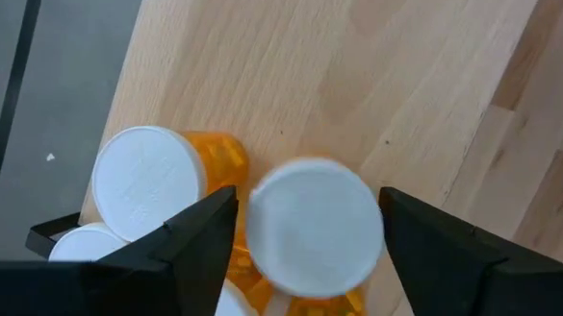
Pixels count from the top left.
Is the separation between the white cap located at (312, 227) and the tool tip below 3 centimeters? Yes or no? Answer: Yes.
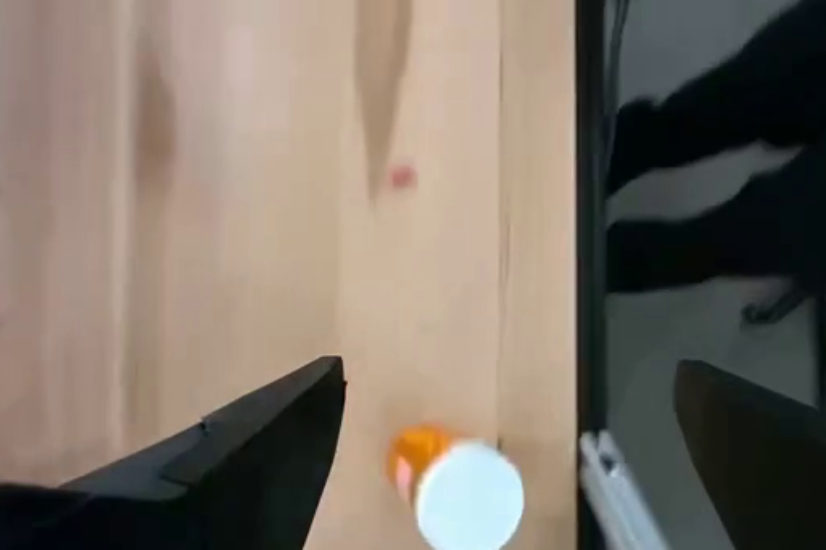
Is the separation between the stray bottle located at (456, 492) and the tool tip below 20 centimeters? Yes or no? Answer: Yes.
